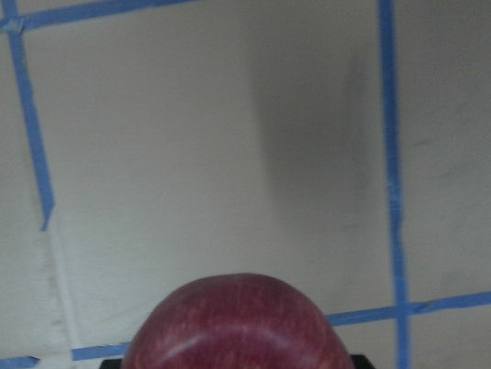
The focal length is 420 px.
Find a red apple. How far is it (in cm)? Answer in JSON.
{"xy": [236, 358], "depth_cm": 11.4}
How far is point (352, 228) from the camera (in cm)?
29.9
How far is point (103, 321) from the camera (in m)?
0.32
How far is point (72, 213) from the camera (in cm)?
30.0
